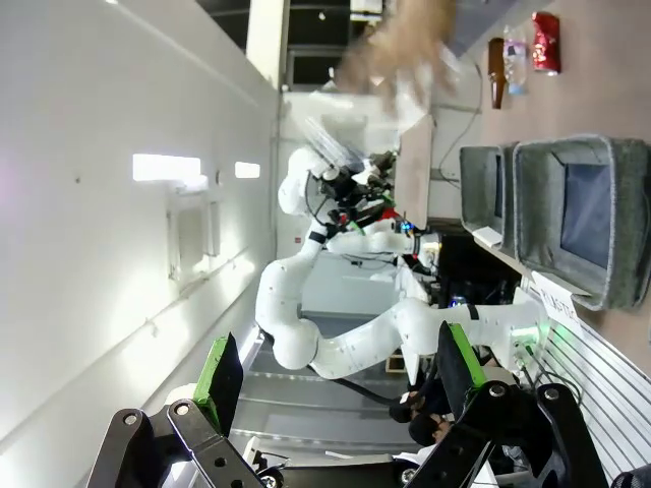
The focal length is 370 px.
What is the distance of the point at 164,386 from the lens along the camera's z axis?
253.2cm

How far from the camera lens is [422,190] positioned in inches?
77.43

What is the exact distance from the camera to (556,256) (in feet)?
1.943

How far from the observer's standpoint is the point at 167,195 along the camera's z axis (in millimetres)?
2581

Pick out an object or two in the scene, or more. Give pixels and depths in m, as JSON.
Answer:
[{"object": "red can", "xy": [545, 43], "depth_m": 0.542}]

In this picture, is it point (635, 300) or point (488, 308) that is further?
point (488, 308)

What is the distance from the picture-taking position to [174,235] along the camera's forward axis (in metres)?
2.718

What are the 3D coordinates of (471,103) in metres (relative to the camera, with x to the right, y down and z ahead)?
(0.991, -1.008, 2.259)

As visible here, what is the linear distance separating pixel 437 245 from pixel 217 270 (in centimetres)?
238.5

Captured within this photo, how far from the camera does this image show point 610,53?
1.286 ft

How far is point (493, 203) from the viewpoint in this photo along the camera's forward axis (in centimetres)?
93.9

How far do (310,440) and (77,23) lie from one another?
3.826m

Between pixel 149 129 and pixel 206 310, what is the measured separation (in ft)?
5.860

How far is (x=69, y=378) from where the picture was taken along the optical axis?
1.531 metres

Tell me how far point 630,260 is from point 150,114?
103.83 inches

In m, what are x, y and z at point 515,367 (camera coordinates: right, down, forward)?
(0.527, 0.324, 0.908)

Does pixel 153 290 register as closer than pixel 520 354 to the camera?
No

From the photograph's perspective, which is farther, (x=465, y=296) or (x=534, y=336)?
(x=465, y=296)
